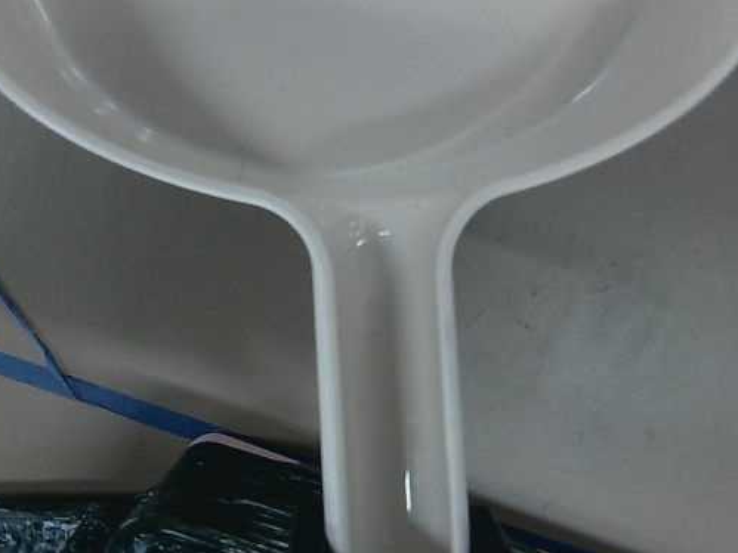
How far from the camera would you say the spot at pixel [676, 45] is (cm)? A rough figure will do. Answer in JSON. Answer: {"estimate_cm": 18}
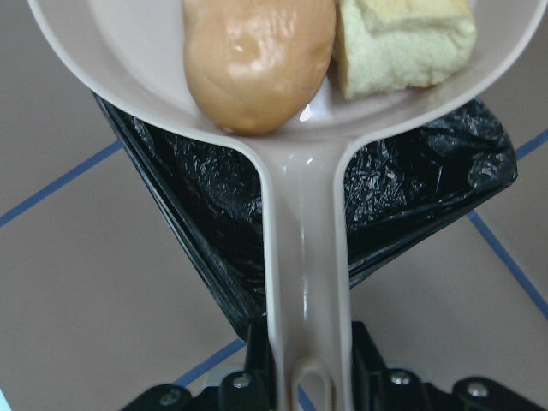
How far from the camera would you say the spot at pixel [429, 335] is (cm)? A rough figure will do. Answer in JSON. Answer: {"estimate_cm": 37}
